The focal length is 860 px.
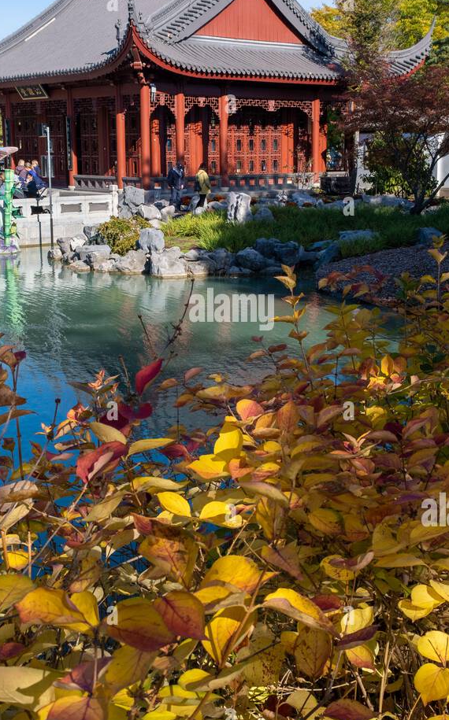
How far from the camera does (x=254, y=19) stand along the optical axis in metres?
22.8

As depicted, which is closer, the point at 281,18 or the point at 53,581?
the point at 53,581

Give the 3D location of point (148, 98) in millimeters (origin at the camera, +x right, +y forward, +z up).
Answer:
(-1773, 20045, 6100)

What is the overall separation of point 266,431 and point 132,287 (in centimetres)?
1205

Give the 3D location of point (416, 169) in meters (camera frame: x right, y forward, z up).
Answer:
(4.08, 18.25, 4.05)

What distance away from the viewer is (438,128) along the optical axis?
17.0 m

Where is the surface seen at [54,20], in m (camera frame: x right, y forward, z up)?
(-5.48, 27.72, 10.96)

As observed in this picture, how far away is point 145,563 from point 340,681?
4.32 feet

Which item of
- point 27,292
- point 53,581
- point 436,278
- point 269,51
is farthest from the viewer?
point 269,51

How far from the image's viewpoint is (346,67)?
23286 mm

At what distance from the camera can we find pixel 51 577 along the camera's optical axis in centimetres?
162

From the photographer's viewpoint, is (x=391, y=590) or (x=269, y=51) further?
(x=269, y=51)

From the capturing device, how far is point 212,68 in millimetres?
20192

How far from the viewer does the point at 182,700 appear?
1.26 meters

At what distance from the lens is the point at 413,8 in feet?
110

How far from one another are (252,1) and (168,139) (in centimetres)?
438

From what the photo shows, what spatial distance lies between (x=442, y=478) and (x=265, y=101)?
2156 centimetres

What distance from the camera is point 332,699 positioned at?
1.83 metres

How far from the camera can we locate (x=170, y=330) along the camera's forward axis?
9978mm

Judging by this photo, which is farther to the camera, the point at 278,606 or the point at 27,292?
the point at 27,292

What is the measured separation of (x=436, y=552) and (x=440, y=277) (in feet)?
5.91

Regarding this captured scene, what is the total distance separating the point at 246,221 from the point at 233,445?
15.5 metres

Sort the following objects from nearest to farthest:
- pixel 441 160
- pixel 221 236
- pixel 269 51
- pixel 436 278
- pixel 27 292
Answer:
pixel 436 278
pixel 27 292
pixel 221 236
pixel 269 51
pixel 441 160
